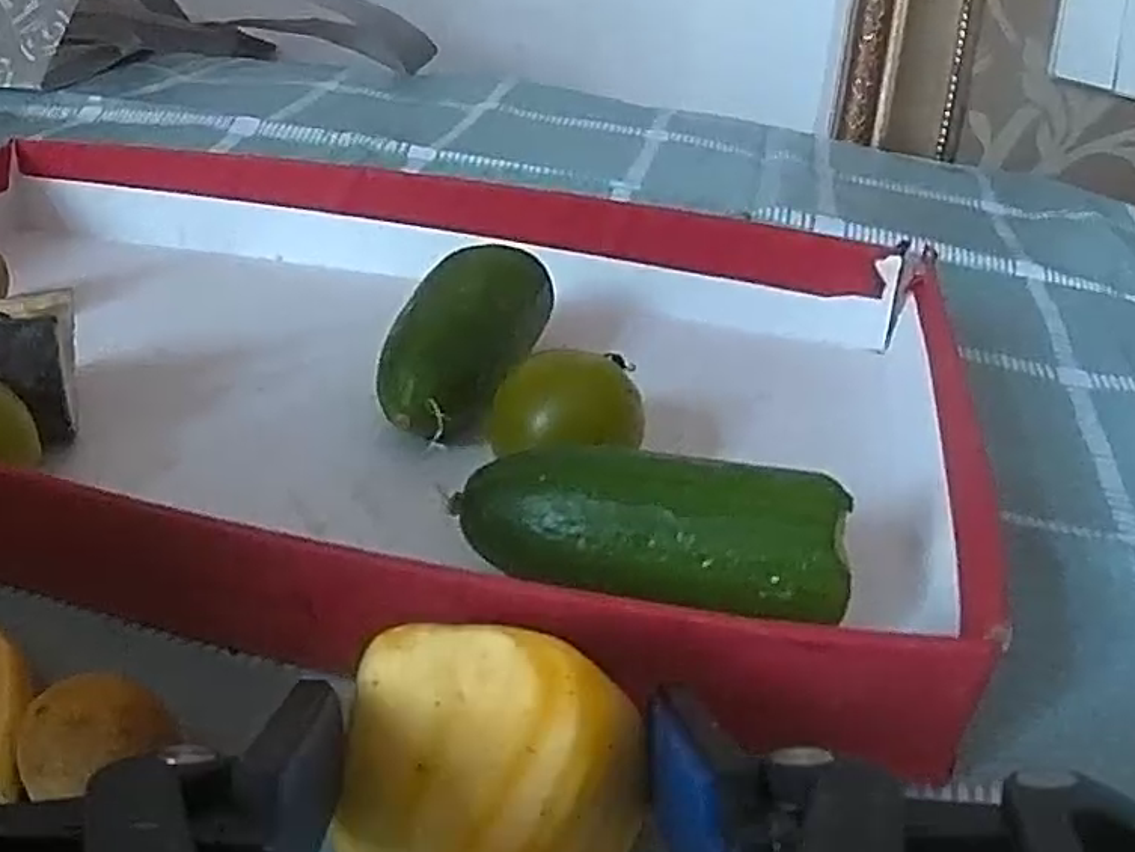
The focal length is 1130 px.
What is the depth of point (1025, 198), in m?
0.544
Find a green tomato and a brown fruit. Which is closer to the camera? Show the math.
Green tomato: pixel (565, 392), depth ≈ 24.8 cm
Brown fruit: pixel (79, 726), depth ≈ 15.9 cm
Comparison: 15.9 < 24.8
Closer to the camera: brown fruit
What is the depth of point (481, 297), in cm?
28.5
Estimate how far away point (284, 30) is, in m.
0.659
